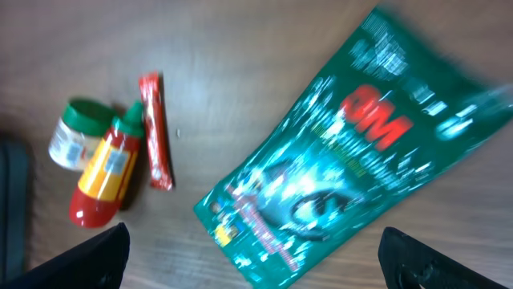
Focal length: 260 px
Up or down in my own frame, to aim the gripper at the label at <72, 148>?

down

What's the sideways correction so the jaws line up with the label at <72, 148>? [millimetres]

left by 237

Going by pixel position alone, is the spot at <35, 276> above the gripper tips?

no

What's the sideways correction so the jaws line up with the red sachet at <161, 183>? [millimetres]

left by 122

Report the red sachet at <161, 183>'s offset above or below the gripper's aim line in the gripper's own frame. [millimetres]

down by 116

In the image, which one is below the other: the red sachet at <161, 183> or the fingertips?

the fingertips

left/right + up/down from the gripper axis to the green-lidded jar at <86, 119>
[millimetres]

left by 213 and down by 35

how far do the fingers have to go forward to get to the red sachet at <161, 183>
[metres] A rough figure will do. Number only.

0.21

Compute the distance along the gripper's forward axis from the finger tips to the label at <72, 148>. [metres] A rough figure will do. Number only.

0.23

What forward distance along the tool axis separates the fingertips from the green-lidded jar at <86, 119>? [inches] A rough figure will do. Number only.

9

